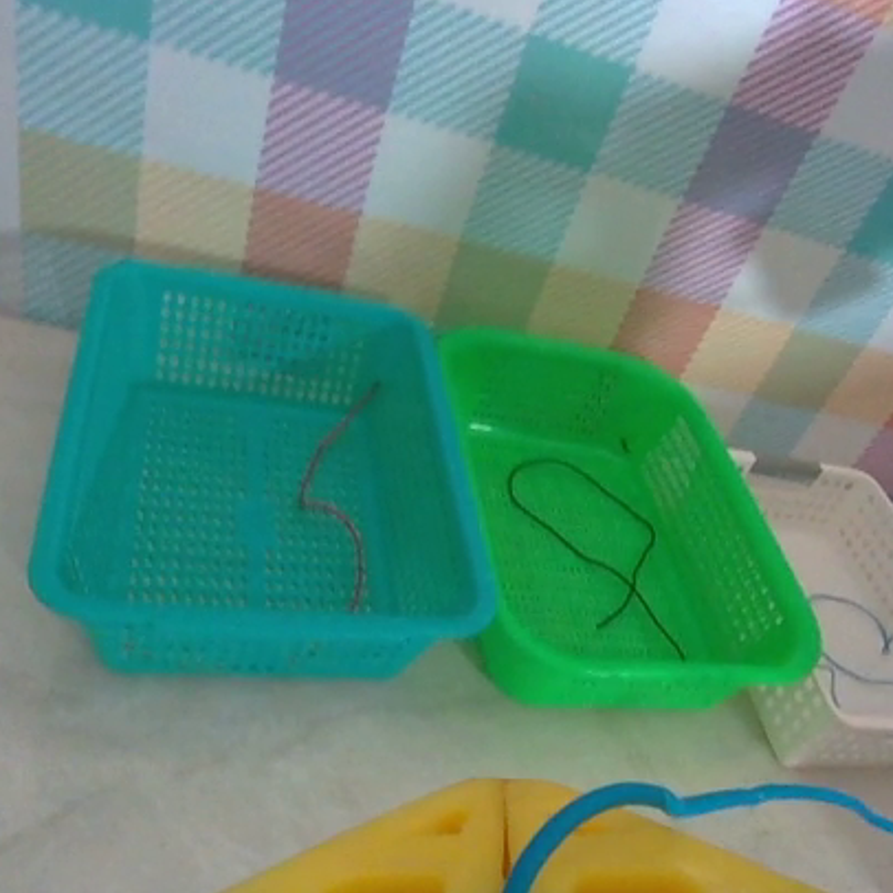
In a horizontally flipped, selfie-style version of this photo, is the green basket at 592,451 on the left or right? Left.
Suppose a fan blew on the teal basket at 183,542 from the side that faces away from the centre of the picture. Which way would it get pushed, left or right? Right.
